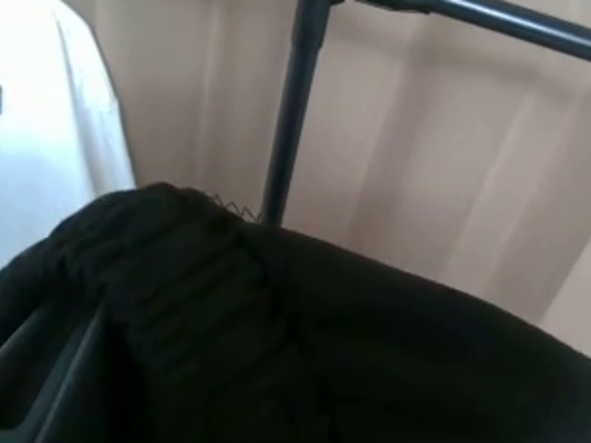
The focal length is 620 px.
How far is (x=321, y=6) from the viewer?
418 millimetres

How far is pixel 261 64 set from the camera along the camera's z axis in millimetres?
678

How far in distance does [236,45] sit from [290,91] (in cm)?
25.6

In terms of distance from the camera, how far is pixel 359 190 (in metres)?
0.778

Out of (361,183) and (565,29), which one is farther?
(361,183)

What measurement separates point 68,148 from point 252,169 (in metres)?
0.209

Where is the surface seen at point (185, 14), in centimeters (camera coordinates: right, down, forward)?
(-11.1, -21.1, 66.0)

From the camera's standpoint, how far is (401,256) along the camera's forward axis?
2.654 feet

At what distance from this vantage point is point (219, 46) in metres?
0.683

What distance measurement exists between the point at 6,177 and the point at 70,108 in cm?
9.9

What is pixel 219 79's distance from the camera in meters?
0.707

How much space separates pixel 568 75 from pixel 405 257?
0.992 ft

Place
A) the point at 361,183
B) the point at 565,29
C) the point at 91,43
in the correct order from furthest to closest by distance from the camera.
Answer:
the point at 361,183 > the point at 91,43 > the point at 565,29

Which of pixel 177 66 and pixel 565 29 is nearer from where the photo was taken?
pixel 565 29

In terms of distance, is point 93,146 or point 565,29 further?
point 93,146

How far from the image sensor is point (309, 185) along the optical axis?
77.5 centimetres

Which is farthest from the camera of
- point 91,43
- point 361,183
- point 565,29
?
point 361,183

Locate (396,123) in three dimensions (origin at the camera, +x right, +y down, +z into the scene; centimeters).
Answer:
(11.6, -11.2, 71.7)

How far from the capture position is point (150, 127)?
750 mm

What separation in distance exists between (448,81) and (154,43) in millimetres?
313

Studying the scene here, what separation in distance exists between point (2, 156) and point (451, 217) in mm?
496

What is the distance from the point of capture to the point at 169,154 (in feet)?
2.563

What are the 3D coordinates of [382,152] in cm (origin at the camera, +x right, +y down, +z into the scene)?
(10.4, -8.2, 74.3)
